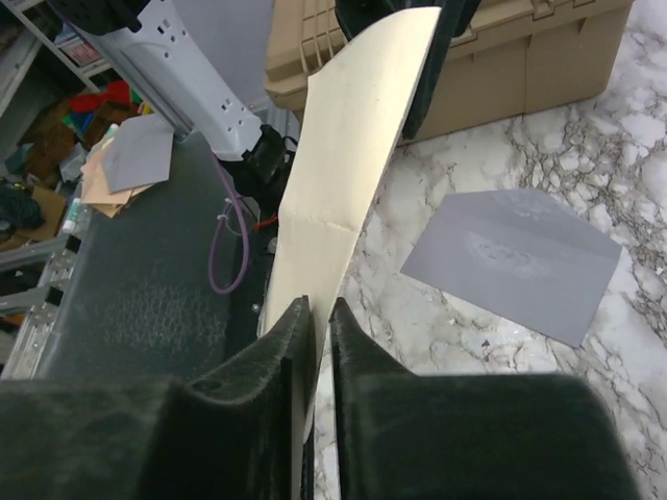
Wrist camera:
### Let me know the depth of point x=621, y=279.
17.4in.

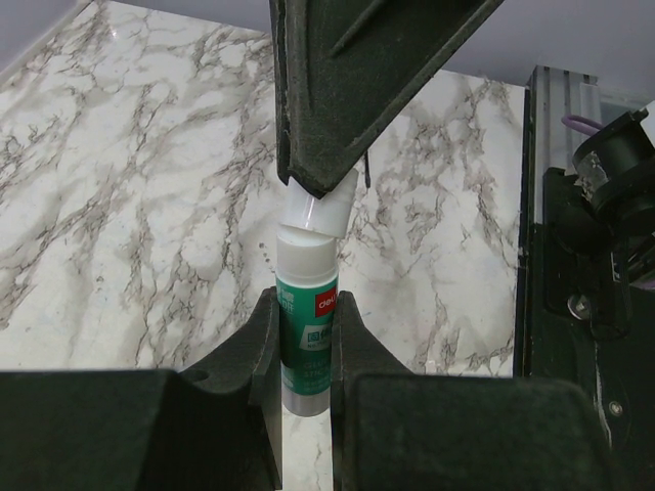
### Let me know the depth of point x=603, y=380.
14.7in.

